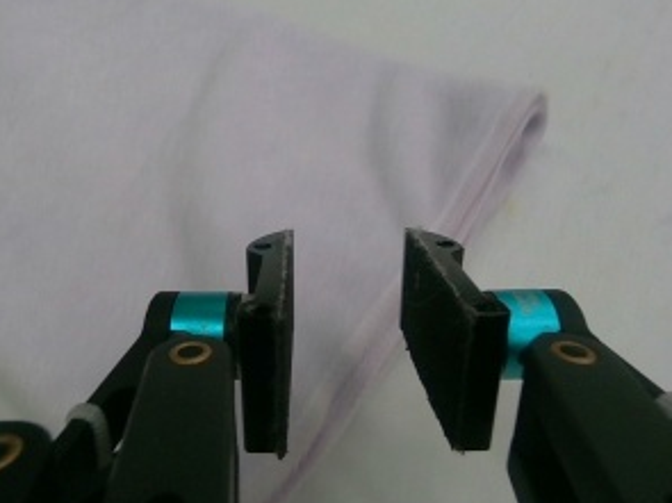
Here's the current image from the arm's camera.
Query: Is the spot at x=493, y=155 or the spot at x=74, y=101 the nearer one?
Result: the spot at x=493, y=155
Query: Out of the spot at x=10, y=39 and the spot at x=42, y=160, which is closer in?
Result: the spot at x=42, y=160
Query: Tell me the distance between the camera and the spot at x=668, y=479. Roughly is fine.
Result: ~5 centimeters
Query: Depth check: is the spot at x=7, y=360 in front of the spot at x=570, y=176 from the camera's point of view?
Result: yep
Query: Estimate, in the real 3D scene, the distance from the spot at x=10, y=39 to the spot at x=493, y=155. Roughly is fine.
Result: ~27 centimeters
